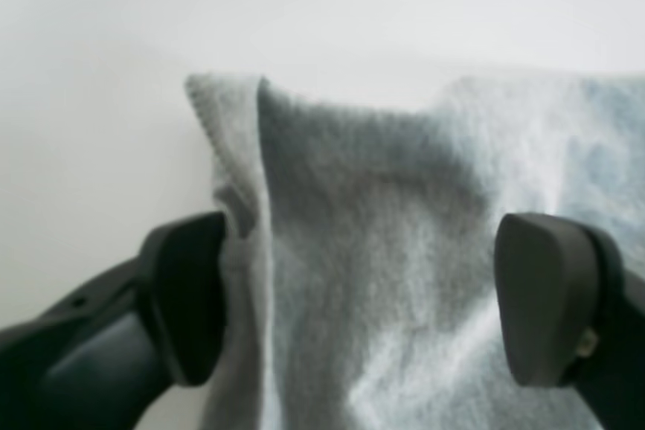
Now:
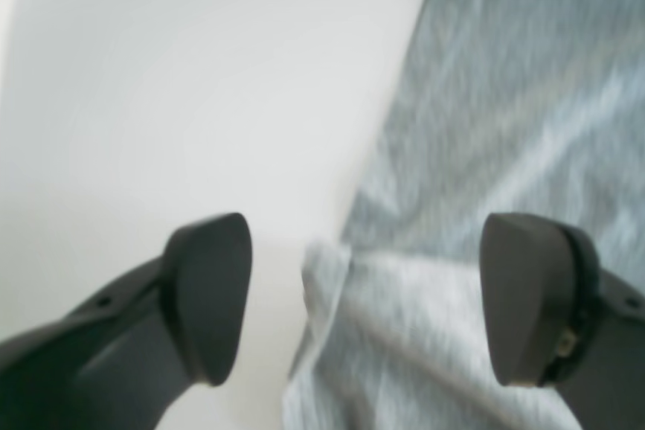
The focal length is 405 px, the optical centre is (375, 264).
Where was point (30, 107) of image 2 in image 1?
out of view
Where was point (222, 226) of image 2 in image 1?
on the gripper
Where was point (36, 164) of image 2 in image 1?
out of view
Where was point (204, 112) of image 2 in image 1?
out of view
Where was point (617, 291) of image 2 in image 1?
on the gripper
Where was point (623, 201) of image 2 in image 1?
hidden
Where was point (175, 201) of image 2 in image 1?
out of view
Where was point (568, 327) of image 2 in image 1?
on the gripper
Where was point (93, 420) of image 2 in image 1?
on the gripper
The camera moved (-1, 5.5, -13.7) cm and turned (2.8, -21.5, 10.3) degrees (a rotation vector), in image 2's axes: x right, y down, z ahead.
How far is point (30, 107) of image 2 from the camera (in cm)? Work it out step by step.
In image 1: out of view, so can't triangulate
Estimated depth: about 28.4 cm
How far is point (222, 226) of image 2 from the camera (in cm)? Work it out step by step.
In image 1: it moves with the camera, so can't triangulate
Estimated depth: about 9.8 cm
